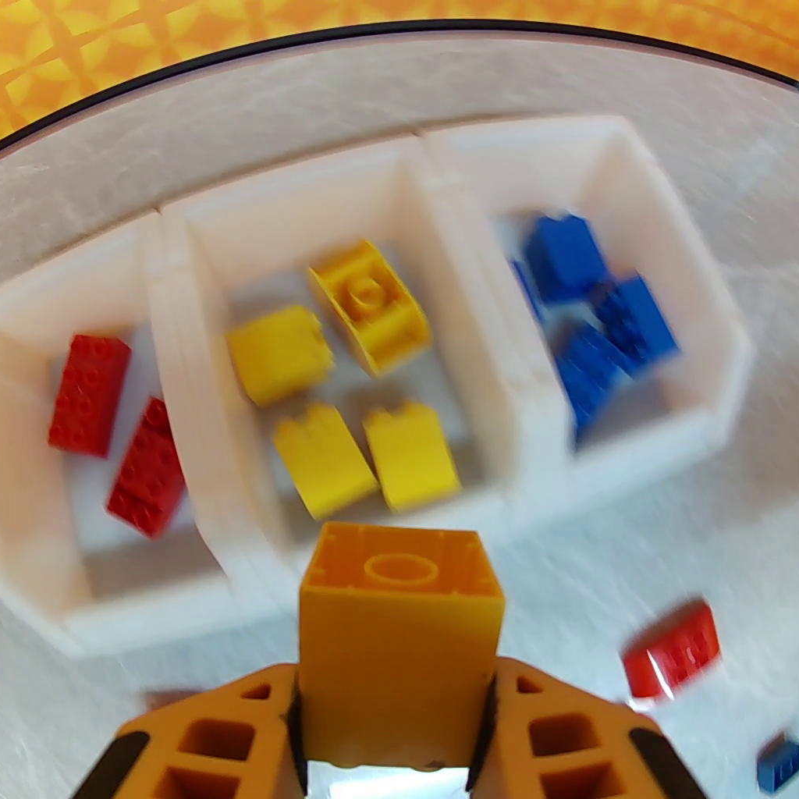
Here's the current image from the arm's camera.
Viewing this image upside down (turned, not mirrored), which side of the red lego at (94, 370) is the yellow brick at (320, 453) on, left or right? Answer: Left.
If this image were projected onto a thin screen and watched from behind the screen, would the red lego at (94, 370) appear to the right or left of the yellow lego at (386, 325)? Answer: Right.
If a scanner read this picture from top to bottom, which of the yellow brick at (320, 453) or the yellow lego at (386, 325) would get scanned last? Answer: The yellow brick.
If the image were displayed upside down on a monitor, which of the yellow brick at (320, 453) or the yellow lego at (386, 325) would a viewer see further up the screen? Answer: The yellow brick.
